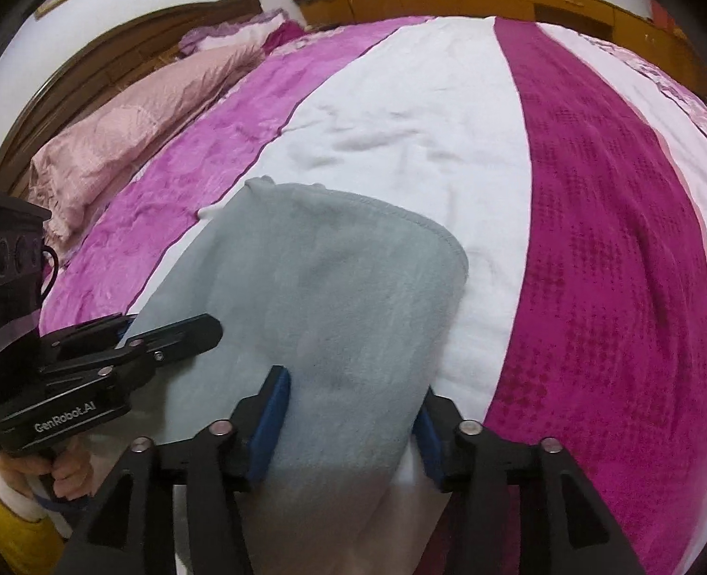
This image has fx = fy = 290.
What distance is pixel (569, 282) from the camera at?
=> Around 11.2 cm
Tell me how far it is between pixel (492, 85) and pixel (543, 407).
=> Around 33.5 cm
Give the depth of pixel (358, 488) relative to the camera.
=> Around 7.8 cm
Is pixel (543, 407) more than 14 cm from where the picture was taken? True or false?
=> False
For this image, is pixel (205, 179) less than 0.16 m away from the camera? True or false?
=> False
